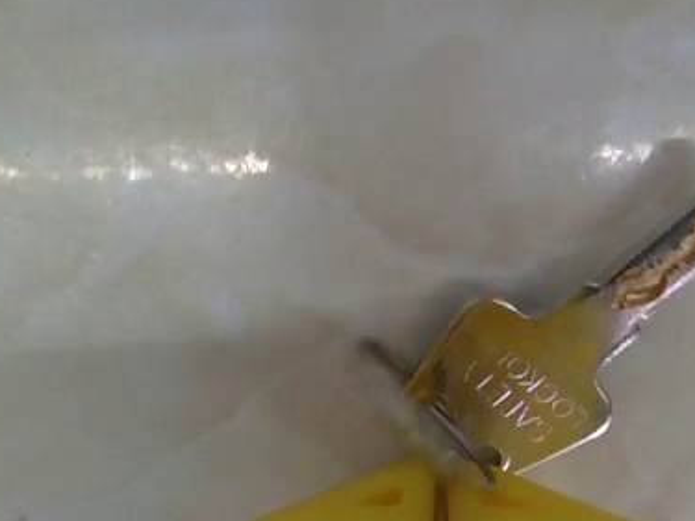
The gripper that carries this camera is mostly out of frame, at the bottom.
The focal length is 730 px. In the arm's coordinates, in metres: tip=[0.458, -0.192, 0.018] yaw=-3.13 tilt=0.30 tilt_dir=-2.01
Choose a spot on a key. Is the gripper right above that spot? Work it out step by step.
Key: pixel (512, 392)
Where the gripper would land: (442, 496)
Gap right in the picture ≈ 0.008 m
Gap up in the picture ≈ 0.016 m
Picture right, in the arm's axes = (cos(yaw), sin(yaw)) = (cos(-3.13), sin(-3.13)) = (-1.000, -0.012)
Picture up, in the arm's axes = (-sin(yaw), cos(yaw)) = (0.012, -1.000)
Move = gap right × picture right + gap up × picture up = 0.008 × (-1.000, -0.012) + 0.016 × (0.012, -1.000) = (-0.008, -0.016) m
New position = tip + move = (0.458, -0.192) + (-0.008, -0.016) = (0.450, -0.208) m
Length of the move = √((-0.008)² + (-0.016)²) = 0.018 m
Lined up (within 0.02 m)? 0.018 < 0.02, so yes
